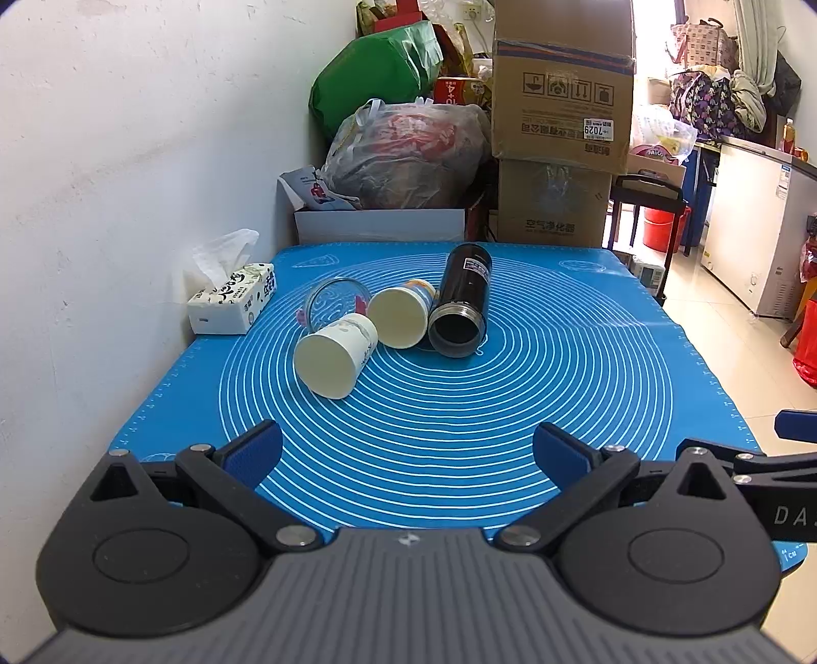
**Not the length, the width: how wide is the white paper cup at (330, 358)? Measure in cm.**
Roughly 6.0 cm.

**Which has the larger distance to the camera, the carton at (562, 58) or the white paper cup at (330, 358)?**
My answer is the carton.

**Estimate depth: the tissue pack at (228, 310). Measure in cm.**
45.3 cm, roughly.

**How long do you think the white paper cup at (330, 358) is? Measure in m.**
Around 0.092 m long.

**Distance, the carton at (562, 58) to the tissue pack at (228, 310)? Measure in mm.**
Somewhere around 666 mm.

